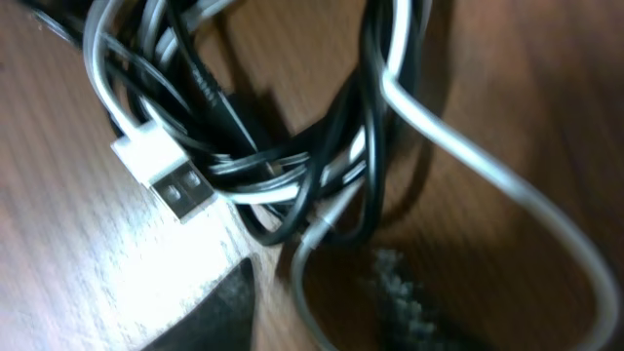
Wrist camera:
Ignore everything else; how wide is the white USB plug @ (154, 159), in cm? 1.4
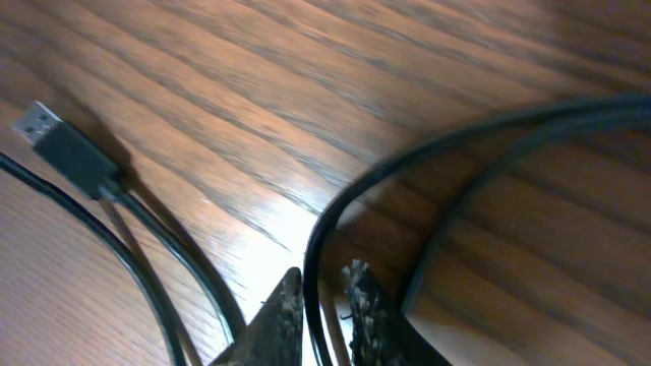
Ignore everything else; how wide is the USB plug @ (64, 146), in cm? 1.5
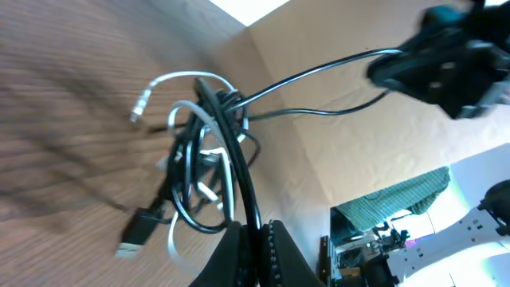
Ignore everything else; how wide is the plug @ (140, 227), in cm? 2.2
